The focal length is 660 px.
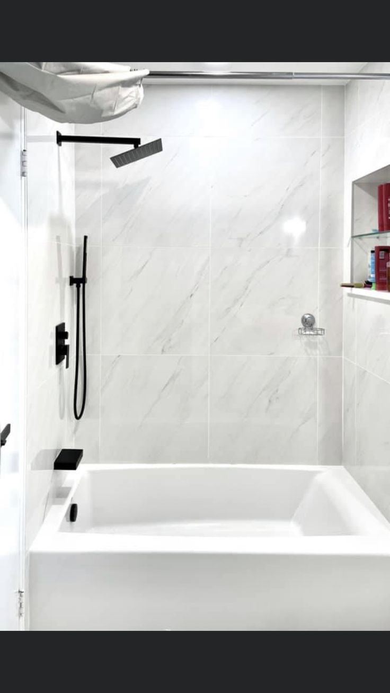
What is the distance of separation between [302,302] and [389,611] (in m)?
1.69

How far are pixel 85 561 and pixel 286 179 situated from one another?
2239mm

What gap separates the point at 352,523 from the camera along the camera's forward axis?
2971 millimetres

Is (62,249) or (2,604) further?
(62,249)

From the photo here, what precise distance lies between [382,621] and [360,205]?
6.68 ft

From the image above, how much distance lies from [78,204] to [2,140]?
4.98ft

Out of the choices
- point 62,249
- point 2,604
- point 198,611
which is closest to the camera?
point 2,604

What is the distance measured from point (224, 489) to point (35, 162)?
2026 mm

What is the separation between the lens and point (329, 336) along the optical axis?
3703mm

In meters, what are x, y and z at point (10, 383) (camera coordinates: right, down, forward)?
(-0.63, 0.13, 2.25)

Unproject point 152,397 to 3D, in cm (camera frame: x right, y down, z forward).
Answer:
(-24, 28, 372)

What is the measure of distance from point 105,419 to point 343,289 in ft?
4.95

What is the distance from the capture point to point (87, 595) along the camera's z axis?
2.58 m

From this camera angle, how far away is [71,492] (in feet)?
10.7

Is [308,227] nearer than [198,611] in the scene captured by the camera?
No

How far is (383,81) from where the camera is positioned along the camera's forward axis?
295cm

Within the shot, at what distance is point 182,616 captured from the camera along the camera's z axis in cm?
258

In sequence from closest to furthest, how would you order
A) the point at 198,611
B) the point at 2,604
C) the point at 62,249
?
the point at 2,604
the point at 198,611
the point at 62,249

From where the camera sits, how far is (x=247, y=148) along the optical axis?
3619mm

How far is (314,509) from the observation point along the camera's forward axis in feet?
11.4

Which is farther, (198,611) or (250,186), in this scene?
(250,186)

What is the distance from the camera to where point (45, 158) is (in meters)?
2.80

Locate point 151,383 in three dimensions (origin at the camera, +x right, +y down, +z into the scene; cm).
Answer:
(-24, 21, 371)
